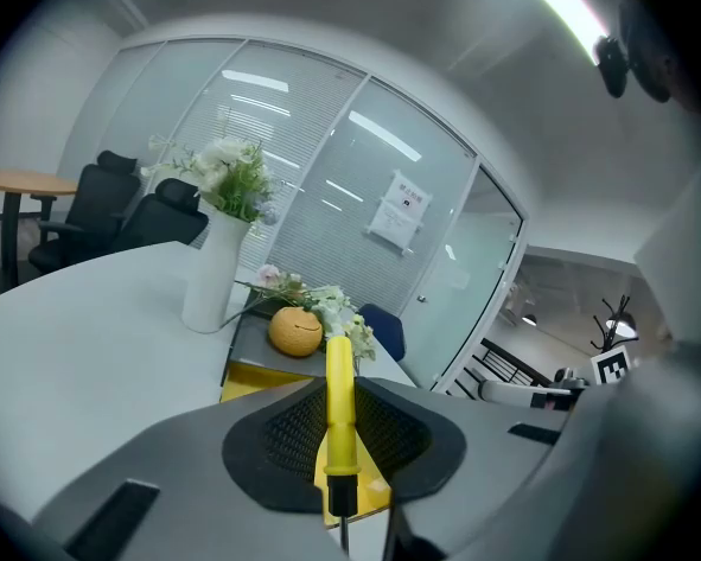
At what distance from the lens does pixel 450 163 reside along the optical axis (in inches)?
47.97

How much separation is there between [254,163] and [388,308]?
4.242ft

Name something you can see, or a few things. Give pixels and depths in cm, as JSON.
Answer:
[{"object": "yellow container", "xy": [247, 381], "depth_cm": 23.8}]

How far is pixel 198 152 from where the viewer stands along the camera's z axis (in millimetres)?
837

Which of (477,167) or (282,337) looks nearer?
(282,337)

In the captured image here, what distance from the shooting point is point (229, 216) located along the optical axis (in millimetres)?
252

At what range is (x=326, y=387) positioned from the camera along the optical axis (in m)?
0.10

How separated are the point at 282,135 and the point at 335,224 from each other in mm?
701

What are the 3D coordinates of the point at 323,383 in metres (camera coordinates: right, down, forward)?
(-0.016, 0.063, 0.099)

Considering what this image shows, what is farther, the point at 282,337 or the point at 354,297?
the point at 354,297

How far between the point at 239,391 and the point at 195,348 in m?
0.12

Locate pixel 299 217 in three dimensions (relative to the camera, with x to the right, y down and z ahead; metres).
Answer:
(-0.321, -0.405, 1.085)

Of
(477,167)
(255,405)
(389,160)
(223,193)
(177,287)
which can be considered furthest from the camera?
(477,167)

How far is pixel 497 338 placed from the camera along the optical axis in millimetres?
3201

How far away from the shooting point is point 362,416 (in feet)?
0.30

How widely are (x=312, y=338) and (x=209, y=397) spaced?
0.603 ft

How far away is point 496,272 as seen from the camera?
63.78 inches

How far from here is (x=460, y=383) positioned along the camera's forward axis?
1.68m
